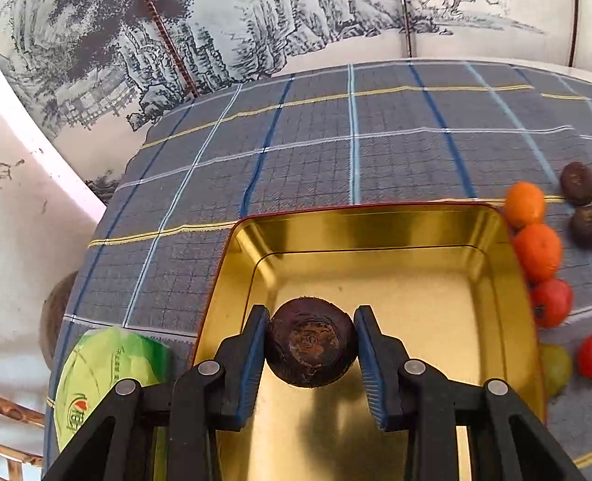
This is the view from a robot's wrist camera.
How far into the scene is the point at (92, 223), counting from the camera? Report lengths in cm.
82 cm
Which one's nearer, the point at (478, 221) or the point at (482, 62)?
the point at (478, 221)
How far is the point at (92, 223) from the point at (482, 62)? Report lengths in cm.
117 cm
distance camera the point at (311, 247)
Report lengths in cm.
21 cm
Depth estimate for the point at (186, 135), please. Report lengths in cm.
42 cm
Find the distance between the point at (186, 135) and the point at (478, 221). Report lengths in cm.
42 cm
